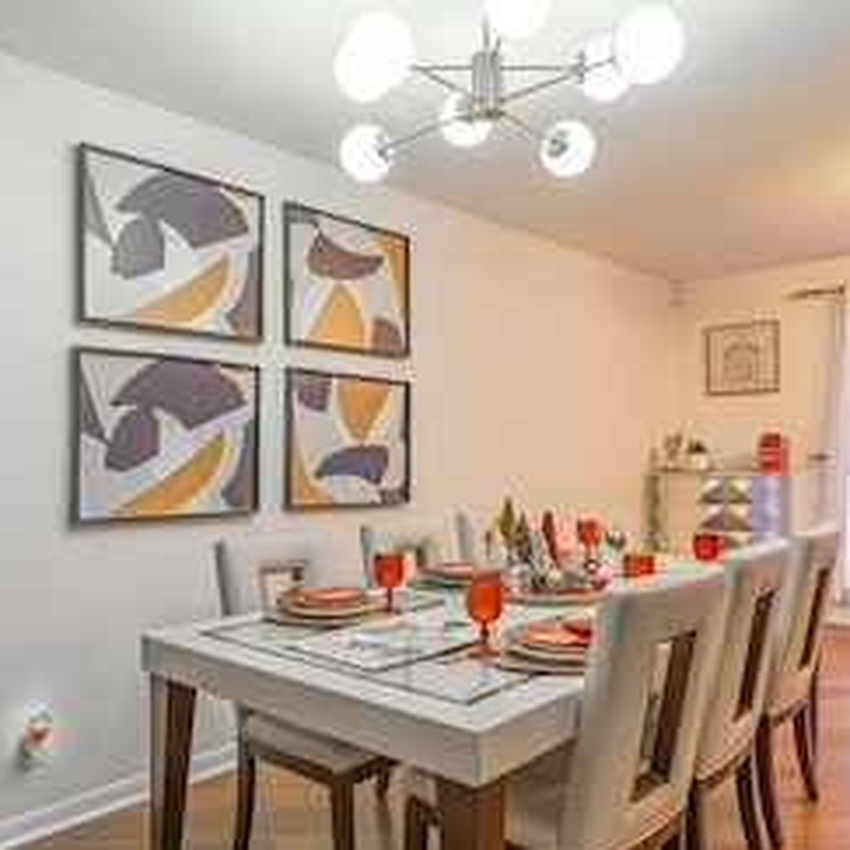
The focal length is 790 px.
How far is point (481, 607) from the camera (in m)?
1.70
